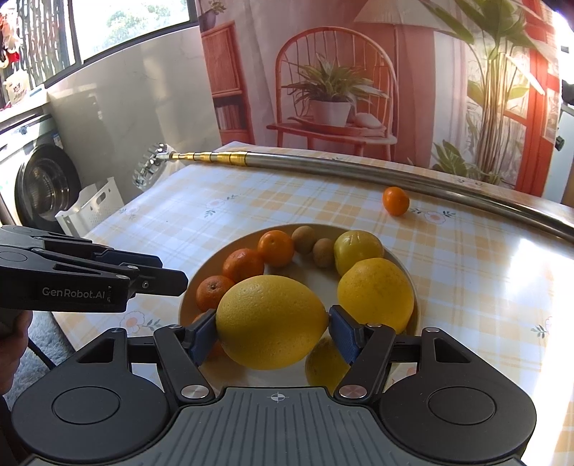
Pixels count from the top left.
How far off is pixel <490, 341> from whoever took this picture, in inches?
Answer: 6.6in.
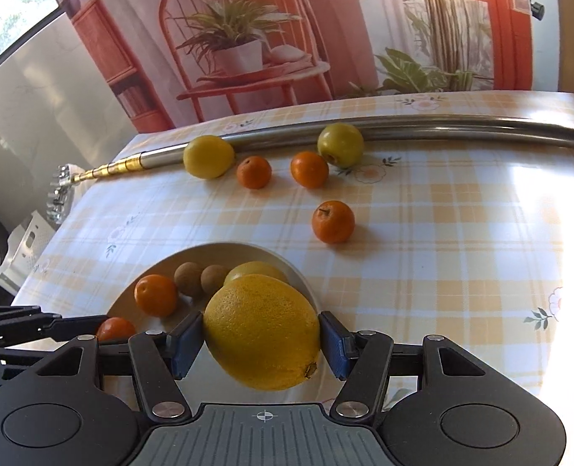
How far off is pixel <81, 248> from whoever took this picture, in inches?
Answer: 15.0in.
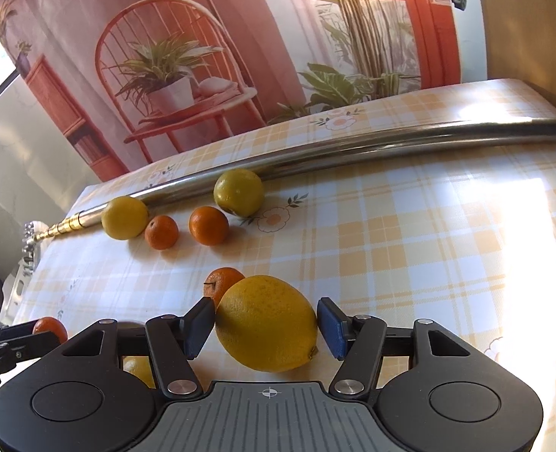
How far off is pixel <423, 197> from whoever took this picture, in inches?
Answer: 8.4in.
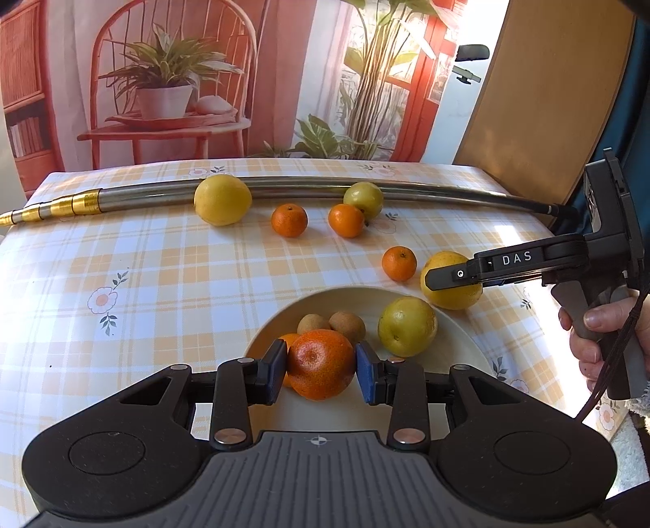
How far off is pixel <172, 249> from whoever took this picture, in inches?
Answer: 11.0in.
